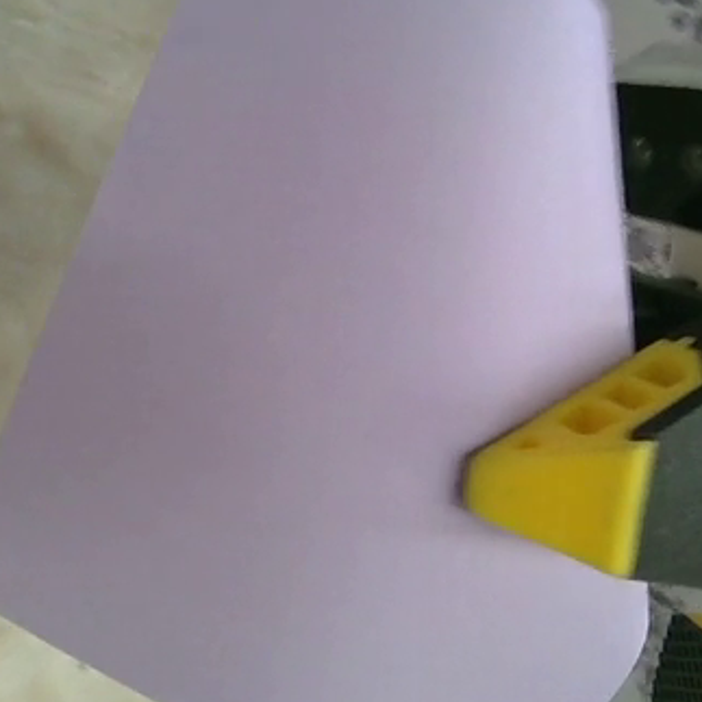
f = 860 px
Checking alignment with the paper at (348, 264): does the arm go left or right? Reply in plain English.

Should be right.

How far up or down in the gripper frame must the TCP shift to be aligned with the paper? Reply in plain English.

Should be 0.008 m up.

how much further forward from the fingertips to the paper
Reply in plain English.

0.098 m in the pointing direction.

